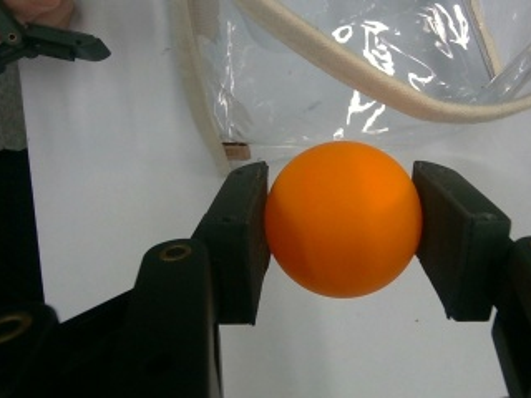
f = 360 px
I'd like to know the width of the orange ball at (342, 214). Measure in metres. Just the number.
0.039
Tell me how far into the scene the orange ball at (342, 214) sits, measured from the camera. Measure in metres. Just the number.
0.084
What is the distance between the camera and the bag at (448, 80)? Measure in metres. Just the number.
0.302
